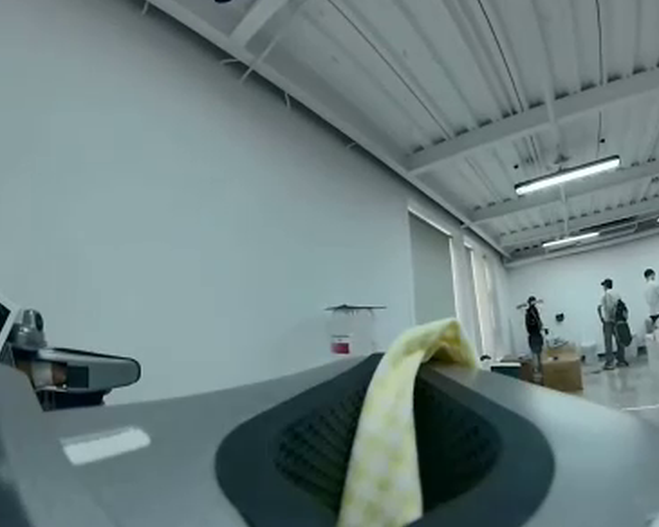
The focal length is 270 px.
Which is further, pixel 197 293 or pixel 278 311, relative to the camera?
pixel 278 311

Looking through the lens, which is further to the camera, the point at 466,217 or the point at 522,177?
the point at 466,217

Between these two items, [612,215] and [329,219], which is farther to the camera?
[612,215]

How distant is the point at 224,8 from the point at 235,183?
1096 mm

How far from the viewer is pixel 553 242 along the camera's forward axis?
3614 millimetres

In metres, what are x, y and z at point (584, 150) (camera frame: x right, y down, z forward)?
(2.772, -1.211, 2.000)

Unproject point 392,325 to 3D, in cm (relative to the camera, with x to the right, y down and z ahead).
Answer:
(51.2, 53.1, 223.8)

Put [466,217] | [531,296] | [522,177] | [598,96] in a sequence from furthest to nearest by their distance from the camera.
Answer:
[531,296] → [466,217] → [522,177] → [598,96]

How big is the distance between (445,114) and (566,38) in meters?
1.14

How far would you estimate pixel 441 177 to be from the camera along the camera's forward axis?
9.682 ft

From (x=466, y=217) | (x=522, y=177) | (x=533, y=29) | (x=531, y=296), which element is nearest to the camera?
(x=533, y=29)

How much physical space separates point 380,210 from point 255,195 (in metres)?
1.24

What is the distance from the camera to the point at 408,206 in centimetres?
284.4

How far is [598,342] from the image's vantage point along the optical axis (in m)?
3.29

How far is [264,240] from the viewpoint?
62.09 inches

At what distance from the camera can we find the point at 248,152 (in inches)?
62.02

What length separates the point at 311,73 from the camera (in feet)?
5.64

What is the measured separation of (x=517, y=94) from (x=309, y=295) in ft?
7.24

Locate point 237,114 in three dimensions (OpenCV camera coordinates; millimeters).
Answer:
(-602, -885, 1547)

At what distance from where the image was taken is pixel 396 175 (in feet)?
9.11

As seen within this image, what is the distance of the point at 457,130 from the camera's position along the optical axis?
6.942 ft

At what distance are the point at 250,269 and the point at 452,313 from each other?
285.2 cm

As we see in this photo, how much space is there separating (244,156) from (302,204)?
1.570 feet
